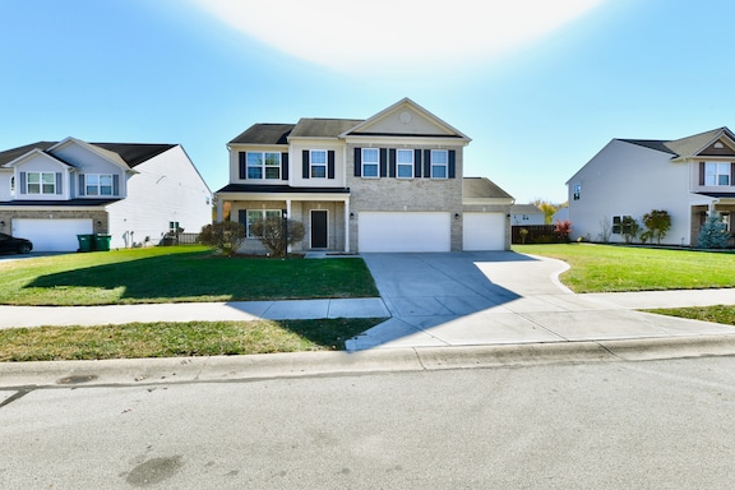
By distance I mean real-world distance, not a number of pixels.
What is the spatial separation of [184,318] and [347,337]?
315cm

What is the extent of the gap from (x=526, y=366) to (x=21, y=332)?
7486mm

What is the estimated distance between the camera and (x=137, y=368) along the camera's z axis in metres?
4.42

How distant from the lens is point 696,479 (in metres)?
2.49

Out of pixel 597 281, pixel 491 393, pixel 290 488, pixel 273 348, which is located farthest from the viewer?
pixel 597 281

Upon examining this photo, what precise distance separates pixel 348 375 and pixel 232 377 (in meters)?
1.36

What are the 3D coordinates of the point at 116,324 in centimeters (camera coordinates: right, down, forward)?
(-419, 132, 606)

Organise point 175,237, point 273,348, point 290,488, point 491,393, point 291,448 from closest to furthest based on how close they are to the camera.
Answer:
1. point 290,488
2. point 291,448
3. point 491,393
4. point 273,348
5. point 175,237

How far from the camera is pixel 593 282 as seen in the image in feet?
31.2

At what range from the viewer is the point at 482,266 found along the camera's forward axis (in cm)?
1318

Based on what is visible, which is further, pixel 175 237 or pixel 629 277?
pixel 175 237

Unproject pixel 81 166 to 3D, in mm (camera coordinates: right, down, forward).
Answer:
(-18660, -5143, 23424)

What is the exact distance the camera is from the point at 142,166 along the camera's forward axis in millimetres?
24794

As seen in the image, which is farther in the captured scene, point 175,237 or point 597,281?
point 175,237

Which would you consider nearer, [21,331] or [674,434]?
[674,434]

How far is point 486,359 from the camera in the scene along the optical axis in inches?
187

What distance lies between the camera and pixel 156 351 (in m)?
4.84

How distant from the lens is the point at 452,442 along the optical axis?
2960 millimetres

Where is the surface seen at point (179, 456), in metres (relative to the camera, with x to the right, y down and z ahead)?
(-1.46, 1.64, 2.83)

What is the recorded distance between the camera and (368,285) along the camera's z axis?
9420 millimetres

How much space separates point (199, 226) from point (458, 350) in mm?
34734

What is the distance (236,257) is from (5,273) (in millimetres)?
7116

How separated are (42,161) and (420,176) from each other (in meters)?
23.5
